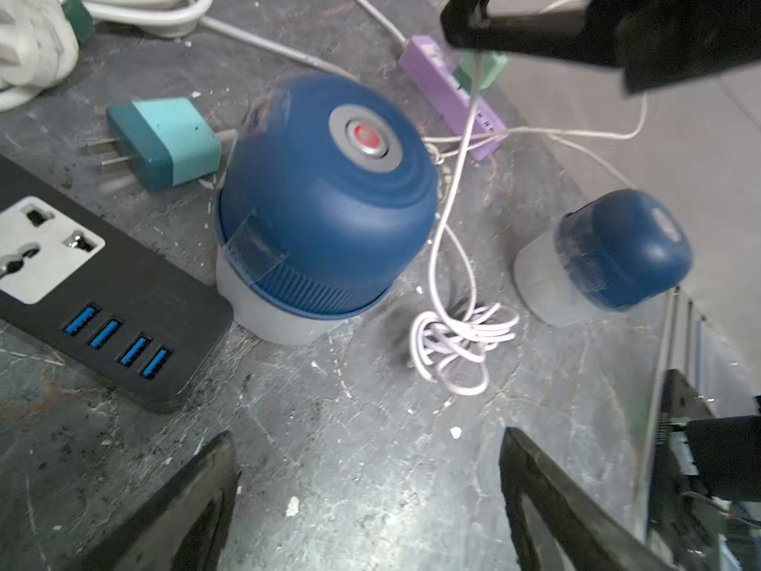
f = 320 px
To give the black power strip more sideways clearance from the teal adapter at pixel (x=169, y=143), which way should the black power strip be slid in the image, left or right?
left
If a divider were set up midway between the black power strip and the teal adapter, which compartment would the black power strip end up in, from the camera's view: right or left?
left
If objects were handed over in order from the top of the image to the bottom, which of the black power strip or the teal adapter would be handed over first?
the teal adapter
